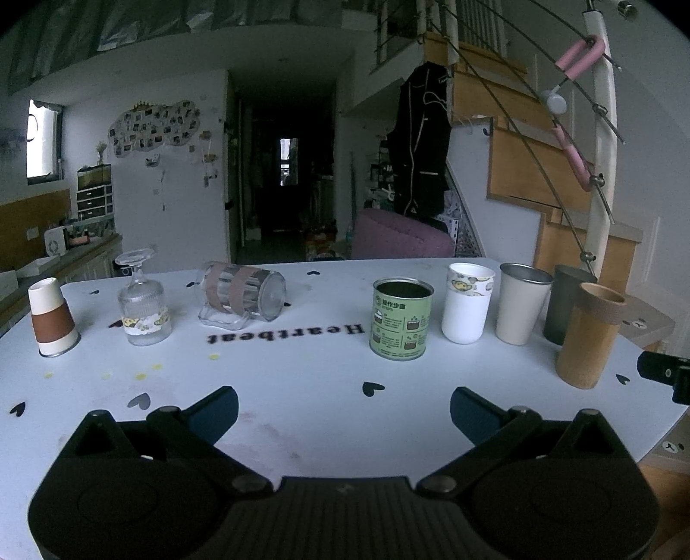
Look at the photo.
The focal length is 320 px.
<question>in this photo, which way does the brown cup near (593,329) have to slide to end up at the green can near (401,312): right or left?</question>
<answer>left</answer>
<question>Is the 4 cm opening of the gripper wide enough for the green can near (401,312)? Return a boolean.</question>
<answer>False</answer>
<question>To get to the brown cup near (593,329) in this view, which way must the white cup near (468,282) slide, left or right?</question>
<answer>right</answer>
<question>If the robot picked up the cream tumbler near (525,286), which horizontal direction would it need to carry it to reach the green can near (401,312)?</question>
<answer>left</answer>
